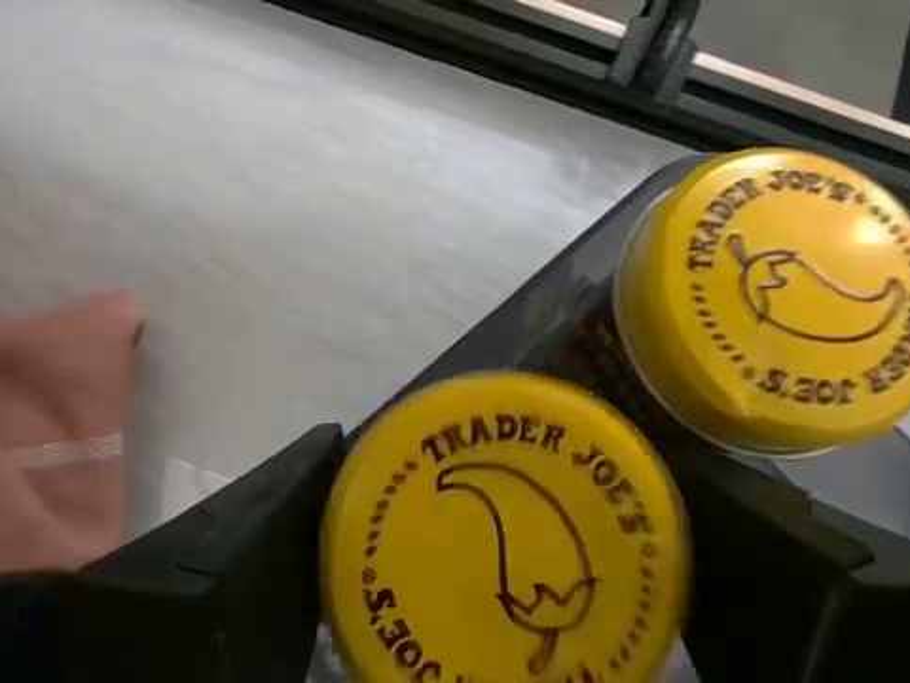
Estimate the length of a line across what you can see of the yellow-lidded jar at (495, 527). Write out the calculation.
Actual size ≈ 4.5 cm
Opposite edges: (321, 527), (687, 527)
Apparent size = 687 − 321 = 366 px
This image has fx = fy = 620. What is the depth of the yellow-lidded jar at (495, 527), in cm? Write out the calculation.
Distance = focal length × actual size / apparent size = 620 × 4.5 / 366 = 7.6 cm
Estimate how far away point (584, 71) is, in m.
0.214
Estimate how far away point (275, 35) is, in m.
0.226
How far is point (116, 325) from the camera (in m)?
0.184
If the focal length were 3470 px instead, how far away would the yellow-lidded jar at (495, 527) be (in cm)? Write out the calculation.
Distance = focal length × actual size / apparent size = 3470 × 4.5 / 366 = 42.7 cm
